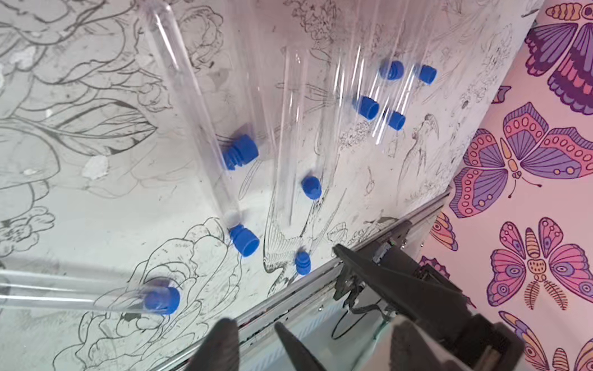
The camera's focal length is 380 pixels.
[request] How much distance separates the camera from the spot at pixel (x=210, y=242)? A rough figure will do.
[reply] Roughly 11 in.
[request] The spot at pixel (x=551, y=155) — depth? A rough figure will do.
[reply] Roughly 26 in.
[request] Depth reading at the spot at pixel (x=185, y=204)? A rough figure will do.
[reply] Somewhere near 9 in.
